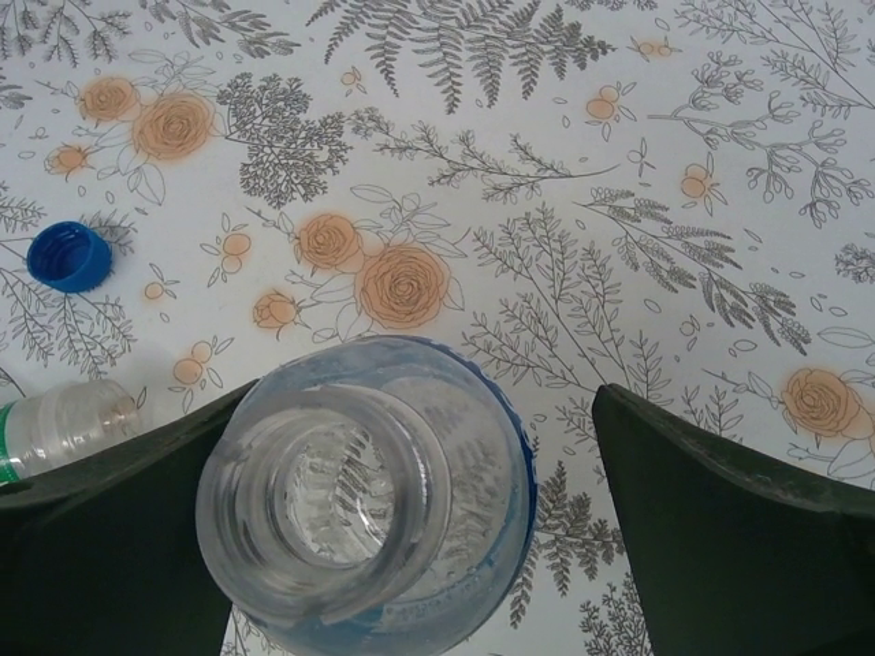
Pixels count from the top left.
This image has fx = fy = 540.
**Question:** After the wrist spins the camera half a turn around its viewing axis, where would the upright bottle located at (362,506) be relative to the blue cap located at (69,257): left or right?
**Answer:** Left

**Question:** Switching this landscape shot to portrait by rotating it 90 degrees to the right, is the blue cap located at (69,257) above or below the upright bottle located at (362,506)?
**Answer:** Above

